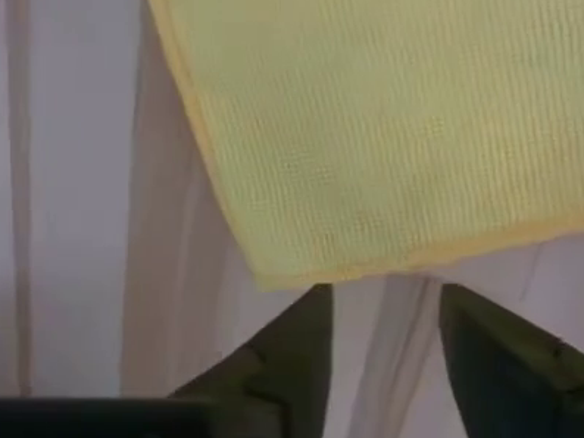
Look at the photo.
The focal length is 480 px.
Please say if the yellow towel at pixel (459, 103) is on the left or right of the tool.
Right
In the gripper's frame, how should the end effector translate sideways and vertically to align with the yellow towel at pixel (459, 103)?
Right 2.2 cm, up 3.9 cm
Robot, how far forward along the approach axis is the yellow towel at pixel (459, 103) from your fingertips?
4.0 cm
